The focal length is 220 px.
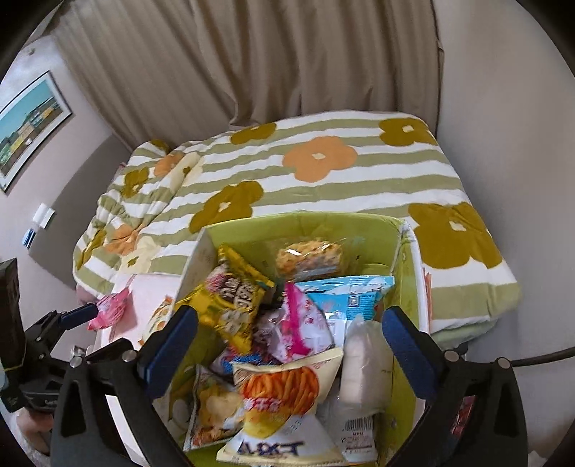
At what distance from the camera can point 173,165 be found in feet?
3.35

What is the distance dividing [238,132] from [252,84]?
0.983 feet

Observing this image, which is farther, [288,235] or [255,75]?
[255,75]

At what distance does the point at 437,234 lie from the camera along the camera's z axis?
1.467ft

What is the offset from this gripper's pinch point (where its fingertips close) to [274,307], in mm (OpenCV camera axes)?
(-16, 35, 119)

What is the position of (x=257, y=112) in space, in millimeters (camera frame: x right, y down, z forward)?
(-179, -782, 1122)

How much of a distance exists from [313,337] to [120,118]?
1.83 meters

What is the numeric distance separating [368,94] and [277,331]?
128.3 cm

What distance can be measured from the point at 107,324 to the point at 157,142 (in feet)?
4.41

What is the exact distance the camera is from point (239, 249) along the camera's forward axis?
0.28 meters

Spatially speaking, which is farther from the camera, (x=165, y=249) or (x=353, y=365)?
(x=165, y=249)

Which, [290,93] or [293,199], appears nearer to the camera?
[293,199]

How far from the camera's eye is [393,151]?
0.71 meters

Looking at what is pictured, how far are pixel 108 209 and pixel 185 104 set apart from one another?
79.1 centimetres

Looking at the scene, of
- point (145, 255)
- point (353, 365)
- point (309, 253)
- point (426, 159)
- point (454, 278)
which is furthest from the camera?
point (145, 255)

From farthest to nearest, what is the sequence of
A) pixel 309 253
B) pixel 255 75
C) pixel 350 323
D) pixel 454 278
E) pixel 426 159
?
pixel 255 75 > pixel 426 159 > pixel 454 278 > pixel 309 253 > pixel 350 323

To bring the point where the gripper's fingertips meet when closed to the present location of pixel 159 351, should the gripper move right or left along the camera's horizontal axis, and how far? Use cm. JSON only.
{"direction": "left", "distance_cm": 5.2}

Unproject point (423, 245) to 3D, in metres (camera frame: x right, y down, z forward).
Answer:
(0.319, -0.001, 0.448)

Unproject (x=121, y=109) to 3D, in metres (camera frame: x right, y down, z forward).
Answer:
(-1.184, -0.967, 0.997)

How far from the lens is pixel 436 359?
0.06 metres

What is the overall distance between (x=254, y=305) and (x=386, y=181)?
0.60m

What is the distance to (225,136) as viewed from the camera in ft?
3.62

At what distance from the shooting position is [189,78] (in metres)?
0.92

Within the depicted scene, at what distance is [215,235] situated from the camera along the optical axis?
0.28 m

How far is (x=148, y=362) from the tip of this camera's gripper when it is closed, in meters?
0.09

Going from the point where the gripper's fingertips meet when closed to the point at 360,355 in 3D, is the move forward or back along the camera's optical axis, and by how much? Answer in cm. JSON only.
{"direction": "forward", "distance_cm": 5.4}

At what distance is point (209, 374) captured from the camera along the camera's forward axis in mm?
215
